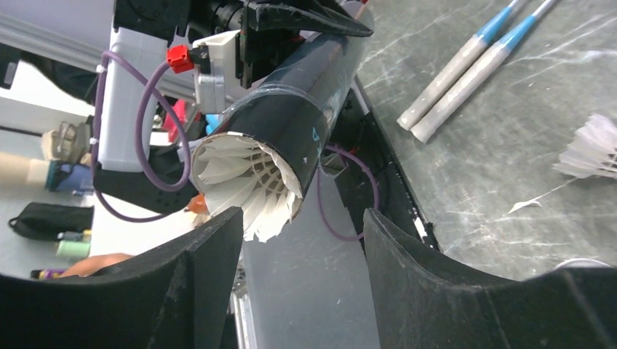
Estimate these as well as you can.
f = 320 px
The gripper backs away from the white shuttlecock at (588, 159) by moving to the left.
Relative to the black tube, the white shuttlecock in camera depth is farther.
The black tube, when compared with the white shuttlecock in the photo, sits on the left.
